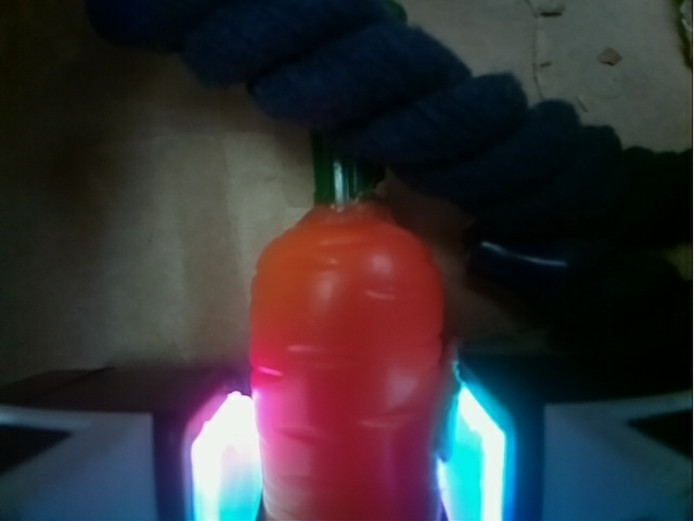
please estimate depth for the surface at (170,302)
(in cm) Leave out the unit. 9.1
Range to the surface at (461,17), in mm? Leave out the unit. 85
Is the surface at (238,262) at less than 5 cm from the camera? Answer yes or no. No.
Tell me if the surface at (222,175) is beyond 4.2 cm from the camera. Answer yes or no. Yes.
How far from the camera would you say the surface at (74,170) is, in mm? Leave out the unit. 93
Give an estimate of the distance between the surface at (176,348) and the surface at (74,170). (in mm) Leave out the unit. 56
